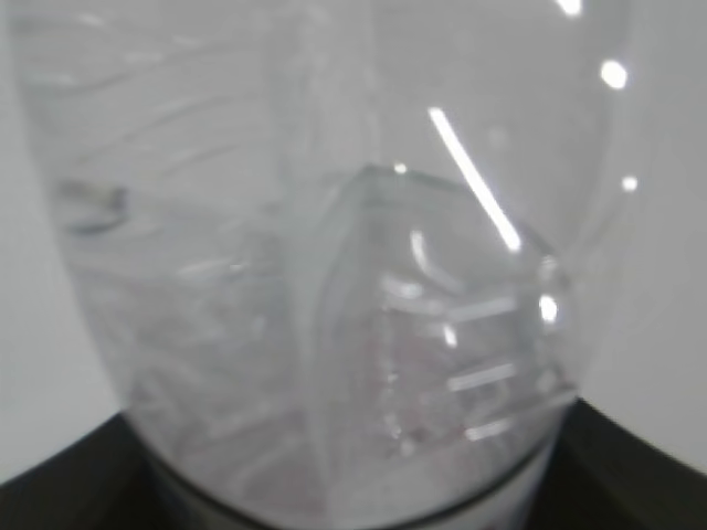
In the depth comparison of pixel (672, 404) and pixel (42, 373), the closer one is pixel (42, 373).
Pixel (672, 404) lies at a distance from pixel (653, 265) of about 69 millimeters.
Between pixel (22, 341) and pixel (661, 246), the nearer to the camera turns out to be pixel (22, 341).
In the real scene, pixel (42, 373) and pixel (22, 341) are separated by 14 millimeters, point to point.
The straight-line distance between pixel (18, 266) and pixel (618, 393) is 333 millimeters.
The camera's distance to pixel (618, 393) comes out to 260 millimeters.
